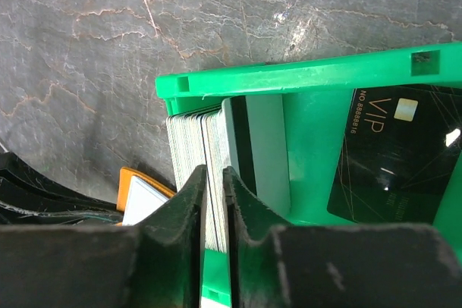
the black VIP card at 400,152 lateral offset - 0.096 meters to the right
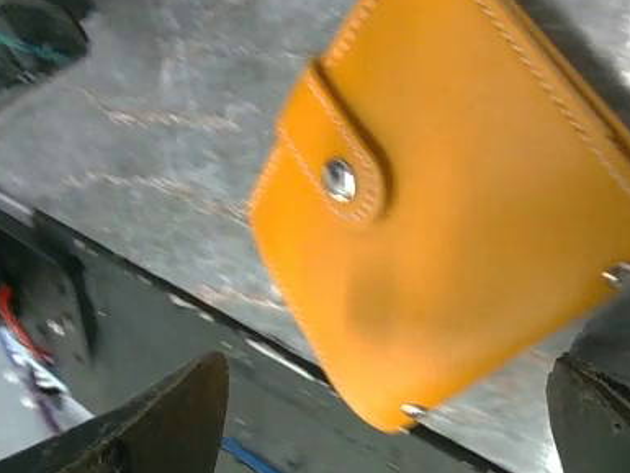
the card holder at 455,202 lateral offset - 0.015 meters to the right
